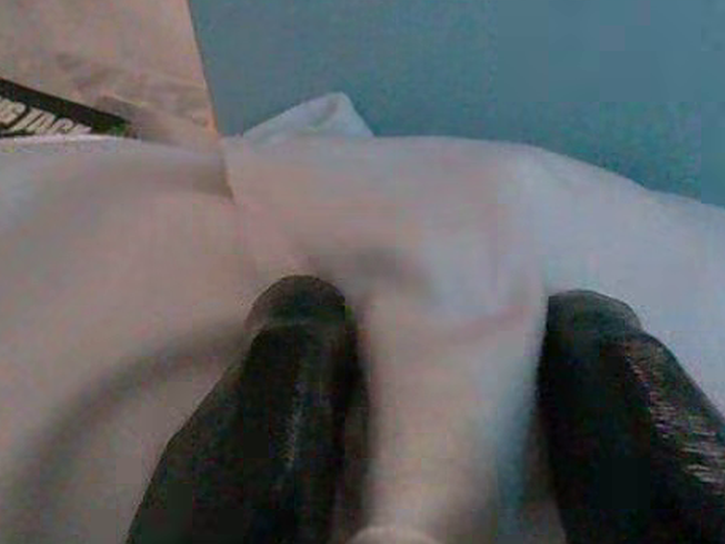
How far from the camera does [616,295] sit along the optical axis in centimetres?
10.2

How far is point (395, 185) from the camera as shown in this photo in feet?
0.333

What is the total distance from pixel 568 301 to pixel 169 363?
5.8 cm

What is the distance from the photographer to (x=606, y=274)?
103 mm

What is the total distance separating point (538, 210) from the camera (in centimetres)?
10.2

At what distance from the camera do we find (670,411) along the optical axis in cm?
6.0

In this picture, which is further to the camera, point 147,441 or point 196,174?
point 196,174

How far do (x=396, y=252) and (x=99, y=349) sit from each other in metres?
0.047

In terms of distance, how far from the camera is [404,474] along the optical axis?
6.5 cm

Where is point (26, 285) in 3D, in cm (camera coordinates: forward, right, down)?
(10.8, -5.5, 0.2)

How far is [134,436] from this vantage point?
3.39 inches

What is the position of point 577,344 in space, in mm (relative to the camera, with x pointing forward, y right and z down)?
(73, 25, 9)

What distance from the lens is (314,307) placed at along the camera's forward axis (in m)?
0.079

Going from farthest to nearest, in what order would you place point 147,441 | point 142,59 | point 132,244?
point 142,59 > point 132,244 > point 147,441

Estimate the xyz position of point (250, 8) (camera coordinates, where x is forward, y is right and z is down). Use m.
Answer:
(0.171, -0.030, -0.070)

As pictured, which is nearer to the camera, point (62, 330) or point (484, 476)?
point (484, 476)

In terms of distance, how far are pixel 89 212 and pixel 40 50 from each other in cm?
103.5

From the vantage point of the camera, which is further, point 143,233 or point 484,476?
point 143,233

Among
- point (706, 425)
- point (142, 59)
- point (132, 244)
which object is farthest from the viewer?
point (142, 59)

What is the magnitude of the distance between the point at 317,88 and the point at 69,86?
2.986ft

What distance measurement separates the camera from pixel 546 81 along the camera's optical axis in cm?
17.0

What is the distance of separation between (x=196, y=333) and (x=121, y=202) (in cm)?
4.0

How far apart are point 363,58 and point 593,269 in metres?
0.102
